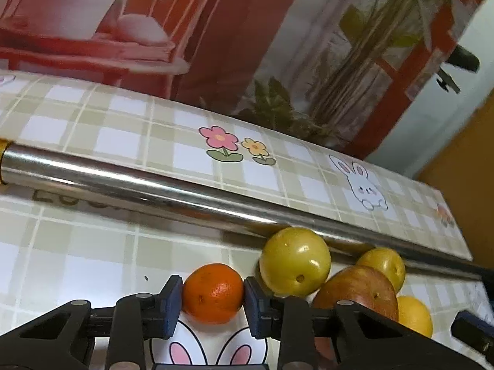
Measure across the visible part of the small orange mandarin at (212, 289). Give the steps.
Physical size ≈ 3.2 cm
Endpoints: (212, 325), (213, 263)
Apparent size = √((213 - 212)² + (325 - 263)²) = 62 px
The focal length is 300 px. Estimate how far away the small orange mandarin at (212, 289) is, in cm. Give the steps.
Distance = focal length · physical size / apparent size = 300 · 3.2 / 62 = 15.5 cm
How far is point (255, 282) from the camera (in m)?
0.141
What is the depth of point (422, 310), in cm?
17.1
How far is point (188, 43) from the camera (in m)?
0.413
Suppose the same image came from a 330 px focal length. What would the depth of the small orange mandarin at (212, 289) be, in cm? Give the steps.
Distance = focal length · physical size / apparent size = 330 · 3.2 / 62 = 17.0 cm
